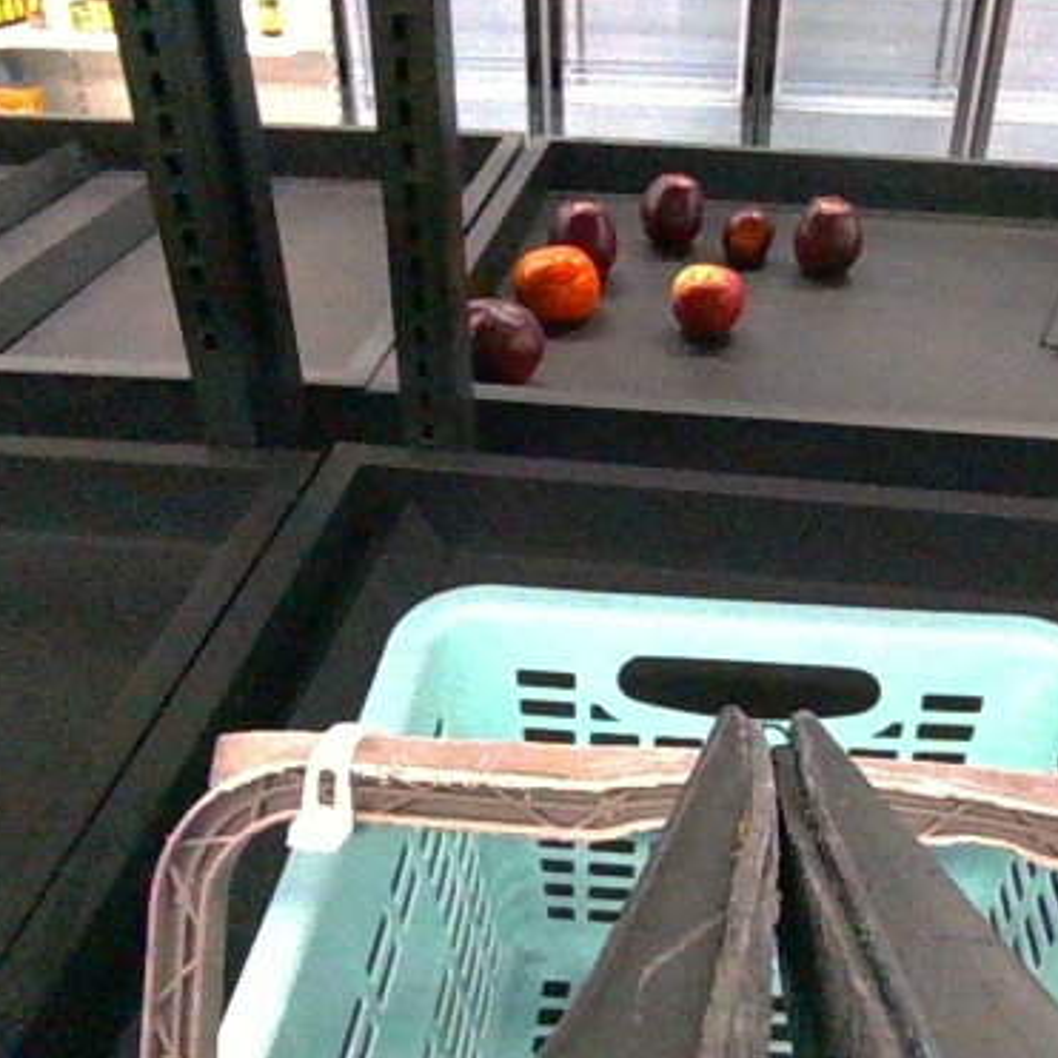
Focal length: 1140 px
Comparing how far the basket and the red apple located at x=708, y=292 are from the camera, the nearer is the basket.
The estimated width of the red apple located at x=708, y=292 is 7.4 cm.
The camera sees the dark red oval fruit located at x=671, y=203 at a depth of 141.5 cm.
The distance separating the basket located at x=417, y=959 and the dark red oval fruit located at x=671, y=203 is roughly 115.0 cm.
